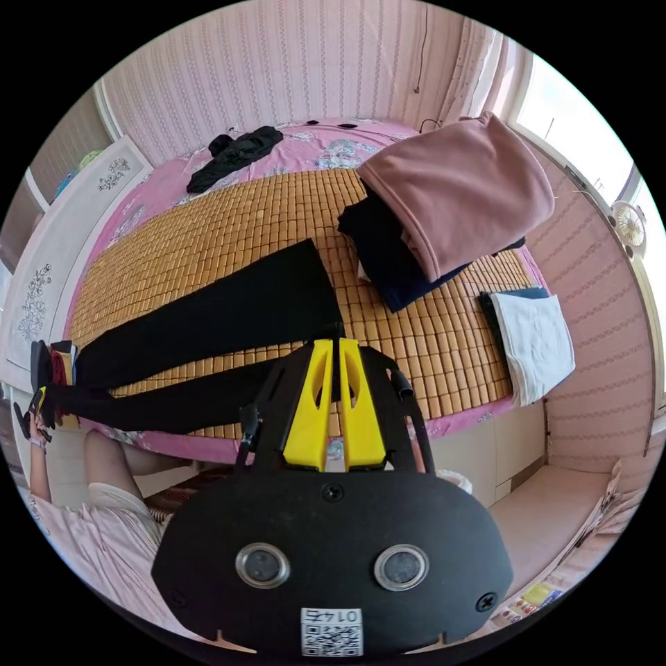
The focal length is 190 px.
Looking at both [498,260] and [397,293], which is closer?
[397,293]

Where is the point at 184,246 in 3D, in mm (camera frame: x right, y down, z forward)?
(-473, -294, 466)

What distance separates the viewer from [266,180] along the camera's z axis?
0.556 meters

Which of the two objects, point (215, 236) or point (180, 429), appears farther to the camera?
point (215, 236)

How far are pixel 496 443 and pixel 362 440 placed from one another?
4.059ft

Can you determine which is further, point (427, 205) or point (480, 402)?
point (480, 402)

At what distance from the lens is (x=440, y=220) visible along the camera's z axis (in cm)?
22.3

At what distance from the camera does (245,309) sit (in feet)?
1.264

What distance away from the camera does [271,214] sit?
48.6 cm

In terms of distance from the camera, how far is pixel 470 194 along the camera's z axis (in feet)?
0.636

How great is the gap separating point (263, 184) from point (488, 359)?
2.886 feet

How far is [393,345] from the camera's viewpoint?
363 millimetres

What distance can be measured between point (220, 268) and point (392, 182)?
436mm

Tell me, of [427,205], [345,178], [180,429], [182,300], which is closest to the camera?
[427,205]

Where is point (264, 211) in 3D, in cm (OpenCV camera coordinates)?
(-21.1, -38.6, 49.3)

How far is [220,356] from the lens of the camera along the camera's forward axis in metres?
0.359

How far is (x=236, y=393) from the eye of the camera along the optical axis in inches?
13.02

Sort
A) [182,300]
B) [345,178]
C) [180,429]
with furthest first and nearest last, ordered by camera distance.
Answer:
1. [345,178]
2. [182,300]
3. [180,429]

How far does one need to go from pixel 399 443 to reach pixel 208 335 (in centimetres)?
42.7

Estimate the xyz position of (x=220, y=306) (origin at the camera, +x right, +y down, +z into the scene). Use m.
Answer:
(-0.256, -0.073, 0.390)

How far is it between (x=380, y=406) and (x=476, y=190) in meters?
0.332

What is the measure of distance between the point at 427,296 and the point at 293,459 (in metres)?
0.425

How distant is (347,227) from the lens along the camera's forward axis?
0.358 meters
